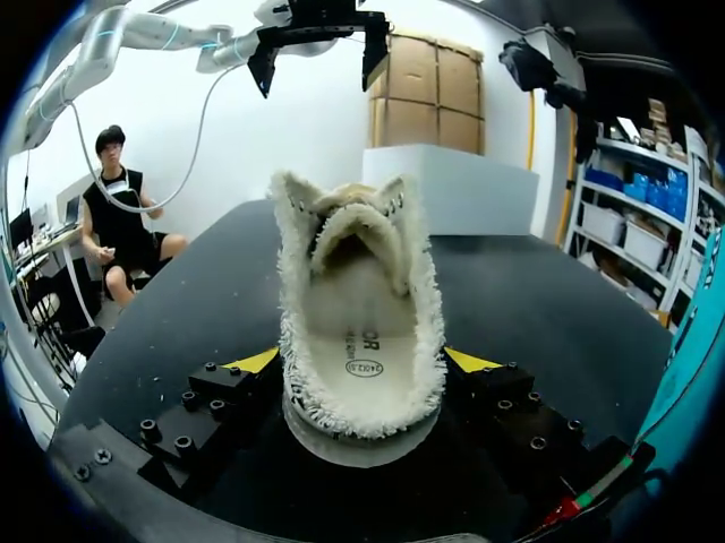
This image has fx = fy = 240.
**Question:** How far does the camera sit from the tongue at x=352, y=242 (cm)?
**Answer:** Around 14.6 centimeters

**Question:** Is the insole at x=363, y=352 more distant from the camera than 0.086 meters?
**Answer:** Yes

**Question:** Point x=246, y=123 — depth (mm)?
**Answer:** Around 1167 millimeters

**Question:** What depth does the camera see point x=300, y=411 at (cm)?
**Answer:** Around 7.0 centimeters

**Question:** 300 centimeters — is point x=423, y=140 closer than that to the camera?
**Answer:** Yes

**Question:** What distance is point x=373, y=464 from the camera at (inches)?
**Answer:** Around 2.7 inches

